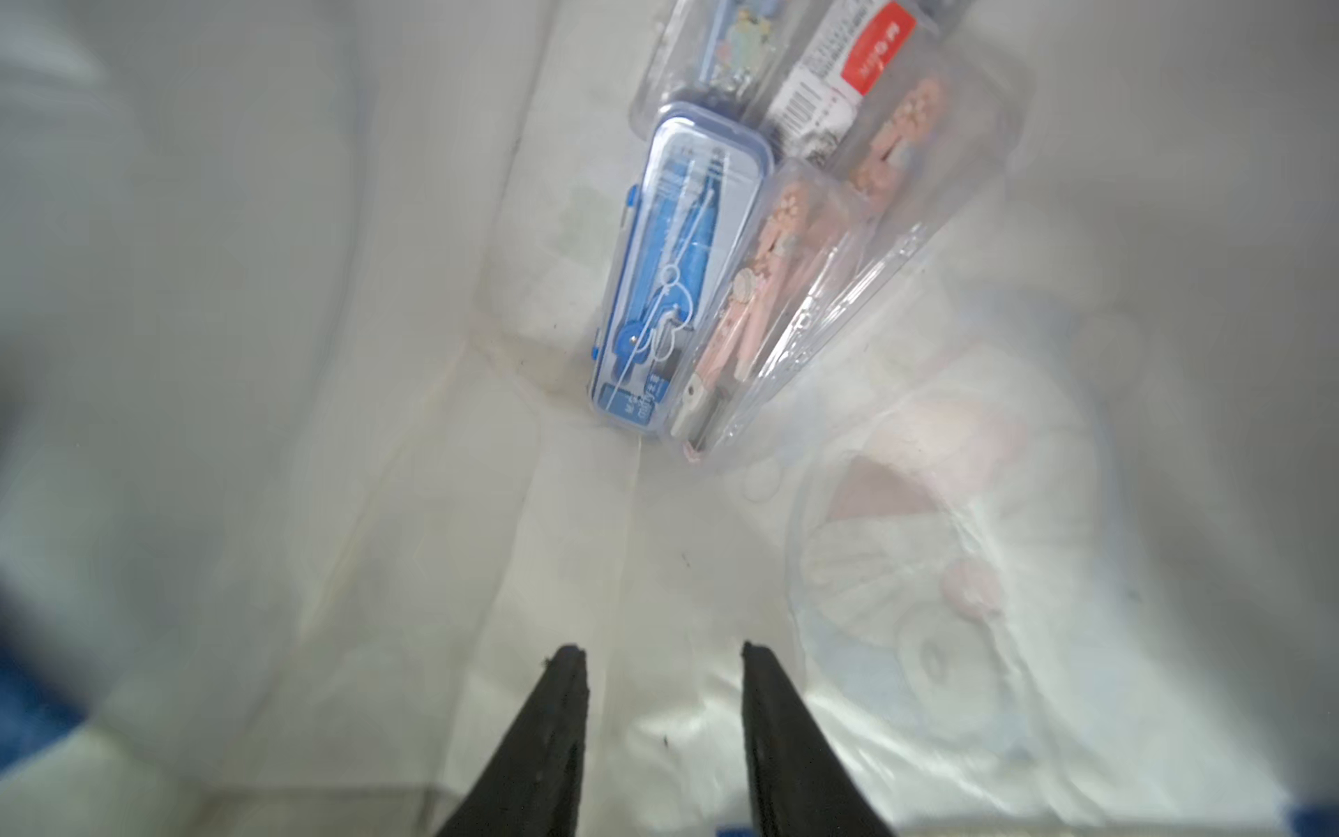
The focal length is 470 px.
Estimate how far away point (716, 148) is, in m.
0.171
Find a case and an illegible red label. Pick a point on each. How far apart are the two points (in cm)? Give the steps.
Case: pixel (708, 161), depth ≈ 17.4 cm
Illegible red label: pixel (872, 50), depth ≈ 15.7 cm
Offset across the image ≈ 6.0 cm
Depth offset = 17.4 − 15.7 = 1.7 cm
Distance = √(offset across the image² + depth offset²) = √(6.0² + 1.7²) = 6.2 cm
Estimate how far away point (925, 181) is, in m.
0.172
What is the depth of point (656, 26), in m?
0.163
